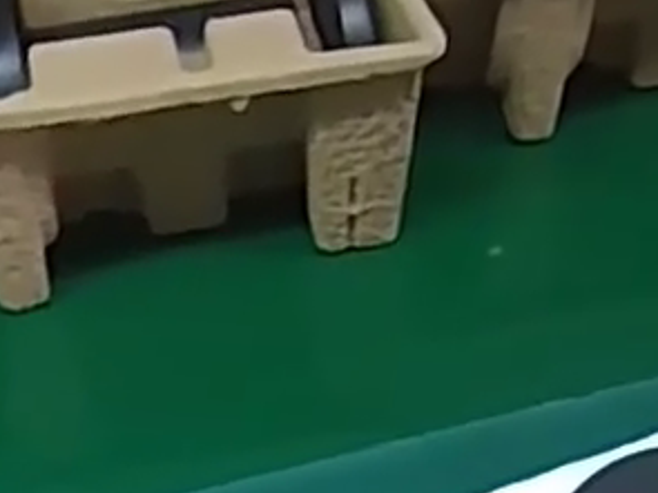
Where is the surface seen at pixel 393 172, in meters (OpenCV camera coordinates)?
(0.025, -0.028, 0.549)

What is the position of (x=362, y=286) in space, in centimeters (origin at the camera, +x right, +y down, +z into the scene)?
(1.4, 1.6, 59.2)

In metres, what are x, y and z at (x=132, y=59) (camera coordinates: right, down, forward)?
(-0.067, -0.064, 0.496)

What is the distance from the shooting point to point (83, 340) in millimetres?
584

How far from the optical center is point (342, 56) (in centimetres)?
49.3

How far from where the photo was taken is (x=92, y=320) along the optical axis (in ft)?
1.919

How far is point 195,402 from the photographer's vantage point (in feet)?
1.927

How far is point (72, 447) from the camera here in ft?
1.915

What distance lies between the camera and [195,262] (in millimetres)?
592

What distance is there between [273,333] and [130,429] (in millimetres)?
69

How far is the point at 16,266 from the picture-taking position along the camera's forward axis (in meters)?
0.542

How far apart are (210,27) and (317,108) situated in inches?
1.83

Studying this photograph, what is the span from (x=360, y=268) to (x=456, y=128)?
8.1cm

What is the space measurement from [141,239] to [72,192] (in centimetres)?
3.4

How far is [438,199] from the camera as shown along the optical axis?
60.8 cm

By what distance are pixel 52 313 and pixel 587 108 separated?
9.77 inches

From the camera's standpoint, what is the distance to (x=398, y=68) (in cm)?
49.9
